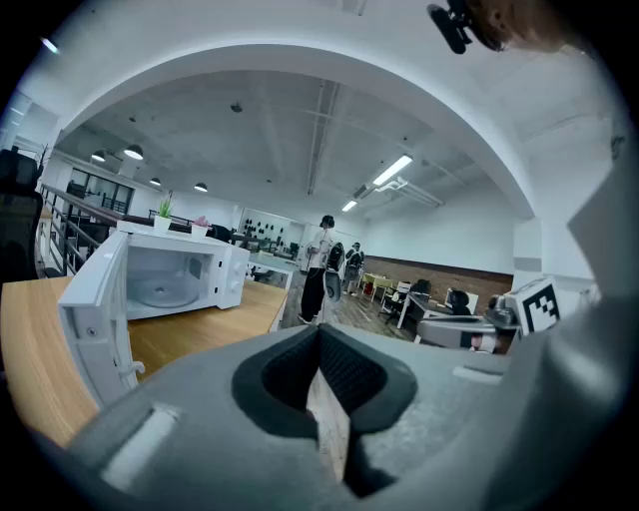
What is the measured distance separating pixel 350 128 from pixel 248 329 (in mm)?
3201

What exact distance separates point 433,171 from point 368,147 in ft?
4.752

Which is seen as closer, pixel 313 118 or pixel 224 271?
pixel 224 271

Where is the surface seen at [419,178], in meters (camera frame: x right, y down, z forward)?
(2.274, -1.677, 2.811)

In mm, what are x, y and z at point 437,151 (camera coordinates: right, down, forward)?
(2141, -1826, 1976)

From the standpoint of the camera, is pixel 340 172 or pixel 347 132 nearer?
pixel 347 132

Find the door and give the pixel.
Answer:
(93, 320)

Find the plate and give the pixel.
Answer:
(166,294)

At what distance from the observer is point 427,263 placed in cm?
306.4

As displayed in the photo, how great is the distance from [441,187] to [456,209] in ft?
2.283

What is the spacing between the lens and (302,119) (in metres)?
2.245

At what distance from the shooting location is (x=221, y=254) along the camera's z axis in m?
0.495

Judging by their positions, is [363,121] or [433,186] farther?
[433,186]

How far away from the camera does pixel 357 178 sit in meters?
3.789

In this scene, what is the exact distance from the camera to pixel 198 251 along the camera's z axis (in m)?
0.409

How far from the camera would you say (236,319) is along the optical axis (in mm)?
495

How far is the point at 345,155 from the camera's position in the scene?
9.931 ft

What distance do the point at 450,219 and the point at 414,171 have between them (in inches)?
51.04

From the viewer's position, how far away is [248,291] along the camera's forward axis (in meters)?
0.797
